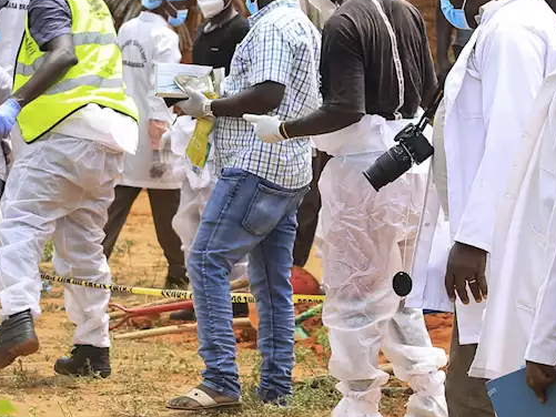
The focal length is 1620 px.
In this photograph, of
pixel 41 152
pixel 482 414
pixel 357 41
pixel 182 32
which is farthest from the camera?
pixel 182 32

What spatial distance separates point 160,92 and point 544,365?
5133 mm

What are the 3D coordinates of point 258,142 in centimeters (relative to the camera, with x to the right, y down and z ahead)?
(-10, -34, 829)

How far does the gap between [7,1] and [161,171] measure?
182 centimetres

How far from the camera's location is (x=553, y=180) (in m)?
4.47

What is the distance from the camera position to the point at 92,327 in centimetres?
948

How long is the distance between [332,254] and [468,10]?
1.89 metres

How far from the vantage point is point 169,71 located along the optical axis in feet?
30.3

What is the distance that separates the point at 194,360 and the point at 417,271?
4.17 meters

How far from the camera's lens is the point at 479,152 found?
5693 millimetres

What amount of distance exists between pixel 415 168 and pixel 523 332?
3175mm

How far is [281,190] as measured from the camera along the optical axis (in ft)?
27.6

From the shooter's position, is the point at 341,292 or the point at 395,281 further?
the point at 341,292

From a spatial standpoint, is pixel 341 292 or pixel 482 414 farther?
pixel 341 292

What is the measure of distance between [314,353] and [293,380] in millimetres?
1087

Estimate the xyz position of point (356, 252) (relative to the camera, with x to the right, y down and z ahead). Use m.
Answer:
(0.36, 0.20, 7.51)

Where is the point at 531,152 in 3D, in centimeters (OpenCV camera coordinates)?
(71, -16, 464)

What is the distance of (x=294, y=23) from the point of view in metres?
8.28

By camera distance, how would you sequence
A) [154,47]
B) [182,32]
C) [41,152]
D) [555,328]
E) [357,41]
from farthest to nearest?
[182,32] → [154,47] → [41,152] → [357,41] → [555,328]

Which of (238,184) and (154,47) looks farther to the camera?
(154,47)

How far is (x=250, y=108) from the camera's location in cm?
824

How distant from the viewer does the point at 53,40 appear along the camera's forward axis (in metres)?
8.59

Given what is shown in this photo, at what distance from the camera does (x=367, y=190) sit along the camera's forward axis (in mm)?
7441
